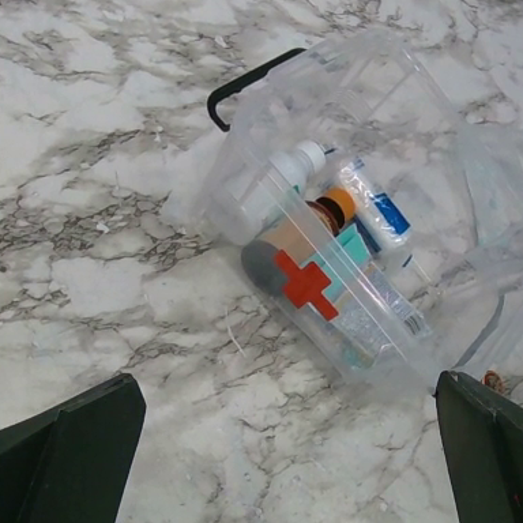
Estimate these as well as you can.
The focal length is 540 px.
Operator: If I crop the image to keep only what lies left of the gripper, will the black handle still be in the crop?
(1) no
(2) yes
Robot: 2
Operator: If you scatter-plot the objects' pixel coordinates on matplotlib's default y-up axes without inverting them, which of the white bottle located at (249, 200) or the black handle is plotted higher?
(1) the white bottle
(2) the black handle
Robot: 1
